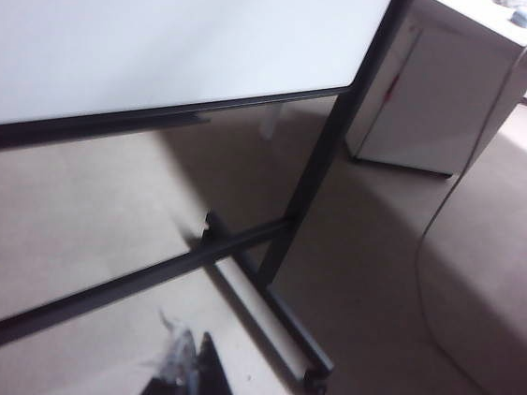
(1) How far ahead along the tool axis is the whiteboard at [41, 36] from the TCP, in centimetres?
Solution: 33.5
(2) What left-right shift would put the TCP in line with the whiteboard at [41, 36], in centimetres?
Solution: 17.0 left
